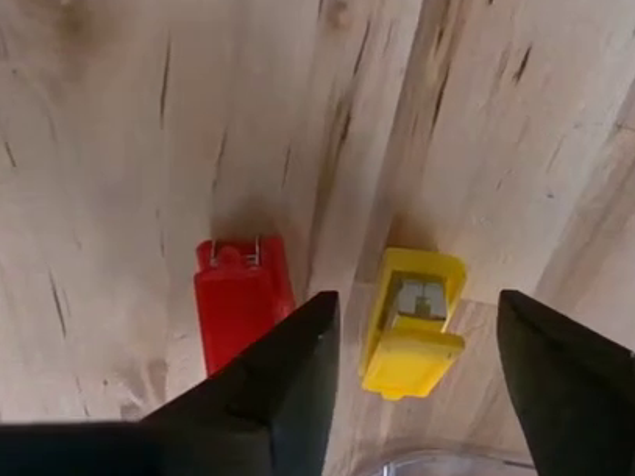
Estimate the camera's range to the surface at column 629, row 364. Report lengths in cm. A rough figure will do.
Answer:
about 7 cm
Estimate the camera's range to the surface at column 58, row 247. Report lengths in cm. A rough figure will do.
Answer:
about 12 cm
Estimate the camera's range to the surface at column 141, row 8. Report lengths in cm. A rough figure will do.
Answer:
about 9 cm
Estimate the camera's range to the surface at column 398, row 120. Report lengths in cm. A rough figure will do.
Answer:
about 10 cm
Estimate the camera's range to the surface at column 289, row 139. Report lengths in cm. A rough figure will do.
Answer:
about 10 cm
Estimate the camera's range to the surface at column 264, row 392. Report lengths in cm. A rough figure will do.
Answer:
about 7 cm
